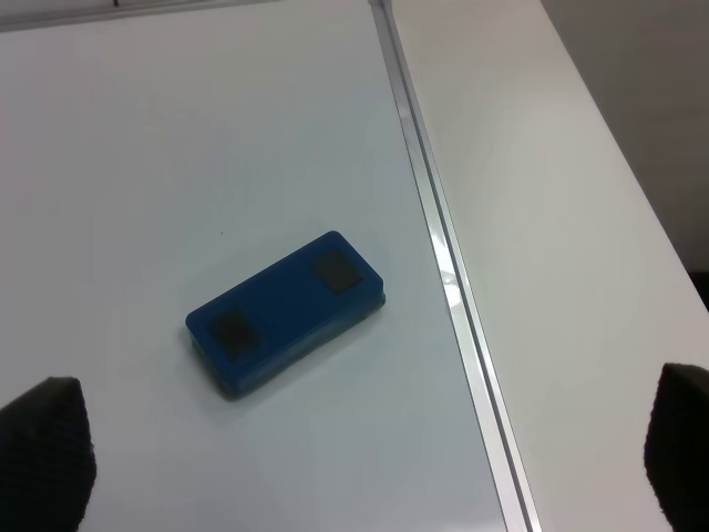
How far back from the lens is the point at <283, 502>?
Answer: 37.3 cm
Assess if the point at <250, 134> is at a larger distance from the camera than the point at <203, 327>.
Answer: yes
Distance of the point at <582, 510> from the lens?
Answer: 37.5 cm
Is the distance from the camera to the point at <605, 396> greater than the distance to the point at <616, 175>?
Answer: no
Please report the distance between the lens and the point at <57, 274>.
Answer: 46.9 cm
